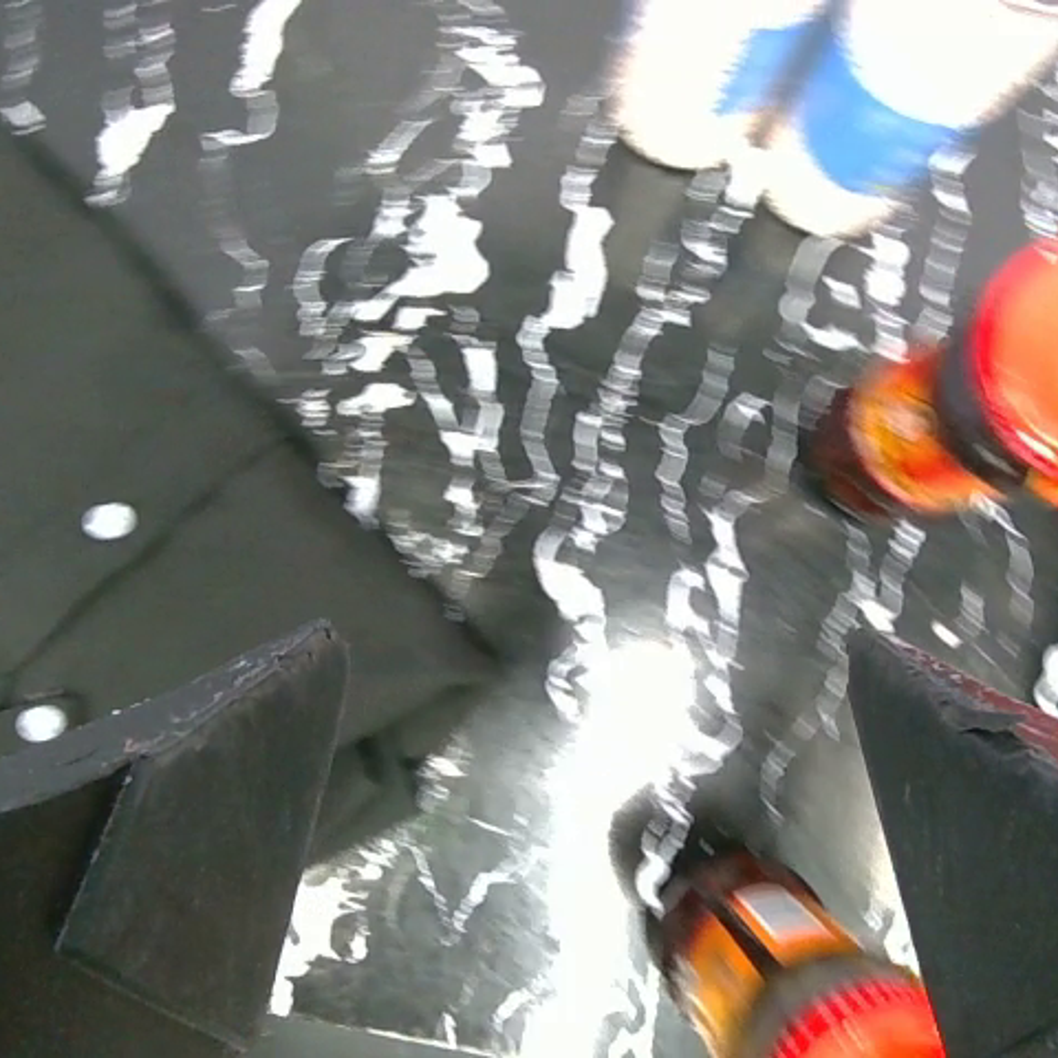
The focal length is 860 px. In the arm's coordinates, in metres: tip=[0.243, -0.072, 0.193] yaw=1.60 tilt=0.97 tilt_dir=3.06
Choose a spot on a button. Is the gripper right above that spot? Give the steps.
Button: pixel (109, 523)
Going straight down, the gripper lands at: (530, 634)
Error right in the image ~ -0.140 m
Error up in the image ~ 0.035 m
Image right, in the arm's axes = (cos(yaw), sin(yaw)) = (cos(1.60), sin(1.60)) = (-0.029, 1.000)
Image up, in the arm's axes = (-sin(yaw), cos(yaw)) = (-1.000, -0.029)
Move = error right * image right + error up * image up = -0.140 * (-0.029, 1.000) + 0.035 * (-1.000, -0.029) = (-0.031, -0.141) m
Goal = tip + move = (0.243, -0.072) + (-0.031, -0.141) = (0.212, -0.213) m
Distance to move = sqrt((-0.031)**2 + (-0.141)**2) = 0.144 m
Lined up (within 0.02 m)? 0.144 >= 0.02, so no
